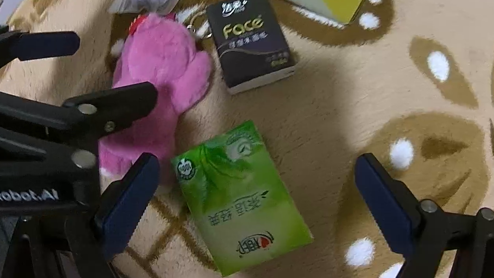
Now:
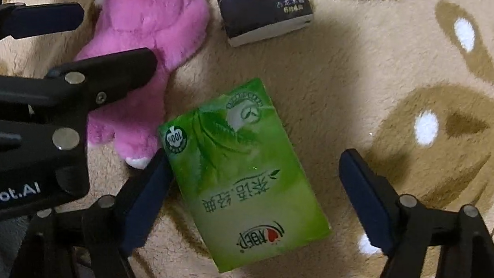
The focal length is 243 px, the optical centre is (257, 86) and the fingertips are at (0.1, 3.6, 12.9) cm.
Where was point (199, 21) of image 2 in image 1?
[203, 72]
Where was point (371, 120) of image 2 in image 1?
[350, 150]
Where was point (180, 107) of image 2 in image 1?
[189, 144]
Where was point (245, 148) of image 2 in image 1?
[241, 175]
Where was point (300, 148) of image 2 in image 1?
[288, 176]
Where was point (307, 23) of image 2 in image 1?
[291, 72]
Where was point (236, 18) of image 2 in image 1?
[233, 71]
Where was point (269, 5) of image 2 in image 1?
[260, 60]
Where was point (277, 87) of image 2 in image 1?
[268, 126]
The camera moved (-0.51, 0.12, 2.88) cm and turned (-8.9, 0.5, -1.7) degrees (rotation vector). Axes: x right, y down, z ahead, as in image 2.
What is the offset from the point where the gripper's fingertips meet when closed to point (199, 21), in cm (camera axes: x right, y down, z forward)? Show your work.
In image 1: (203, 72)
Lens distortion: too large to triangulate
Estimated depth: about 12.1 cm
Right of the camera: about -3.0 cm
Down from the camera: about -3.4 cm
From the fingertips = (right, down, depth) - fingertips = (-3.0, -3.4, 12.1) - (0.1, 3.6, 12.9) = (-3.1, -7.0, -0.8) cm
Between the fingers? no
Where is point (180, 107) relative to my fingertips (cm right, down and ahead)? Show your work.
In image 1: (189, 144)
Lens distortion: small
With the camera's turn undone = (189, 144) rotated by (8.9, -0.5, 1.7) degrees = (187, 103)
Disparity in x = 187 - 180 = 7 px, too small to triangulate
Estimated depth: about 12.7 cm
Right of the camera: about -4.2 cm
Down from the camera: about 1.1 cm
From the fingertips = (right, down, depth) - fingertips = (-4.2, 1.1, 12.7) - (0.1, 3.6, 12.9) = (-4.3, -2.5, -0.2) cm
Between the fingers? no
